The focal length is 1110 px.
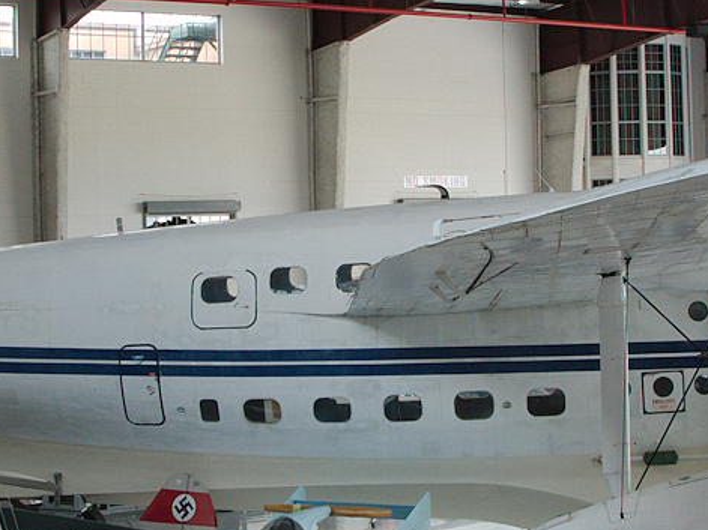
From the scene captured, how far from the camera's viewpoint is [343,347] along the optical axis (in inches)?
384

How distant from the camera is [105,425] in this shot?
10.2 meters

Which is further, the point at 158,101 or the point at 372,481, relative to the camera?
the point at 158,101

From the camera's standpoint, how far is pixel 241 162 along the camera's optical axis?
77.9 ft

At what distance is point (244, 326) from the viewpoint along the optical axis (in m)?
9.87

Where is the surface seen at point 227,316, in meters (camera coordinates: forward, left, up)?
(9.92, 1.13, -0.46)

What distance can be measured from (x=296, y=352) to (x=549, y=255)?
283 cm

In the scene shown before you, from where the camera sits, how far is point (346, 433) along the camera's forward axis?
386 inches

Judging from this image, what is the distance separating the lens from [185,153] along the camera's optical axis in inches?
912

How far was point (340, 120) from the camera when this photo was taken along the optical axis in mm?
24049

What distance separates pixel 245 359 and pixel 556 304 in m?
2.78

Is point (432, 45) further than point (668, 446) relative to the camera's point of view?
Yes

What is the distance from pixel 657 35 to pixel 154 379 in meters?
18.1

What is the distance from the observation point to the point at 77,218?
862 inches

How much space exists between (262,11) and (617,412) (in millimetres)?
17770

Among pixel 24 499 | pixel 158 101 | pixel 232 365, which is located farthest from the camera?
pixel 158 101

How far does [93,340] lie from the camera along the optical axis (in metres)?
10.0

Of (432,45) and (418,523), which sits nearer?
(418,523)

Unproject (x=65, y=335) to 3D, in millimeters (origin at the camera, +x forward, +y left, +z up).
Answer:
(10065, 2632, -649)

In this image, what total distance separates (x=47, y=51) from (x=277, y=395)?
45.8ft

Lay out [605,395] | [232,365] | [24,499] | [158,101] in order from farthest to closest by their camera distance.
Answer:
1. [158,101]
2. [24,499]
3. [232,365]
4. [605,395]

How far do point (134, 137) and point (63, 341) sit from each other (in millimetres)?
13134

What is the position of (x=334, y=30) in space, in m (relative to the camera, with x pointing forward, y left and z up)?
(24.15, 0.43, 5.01)
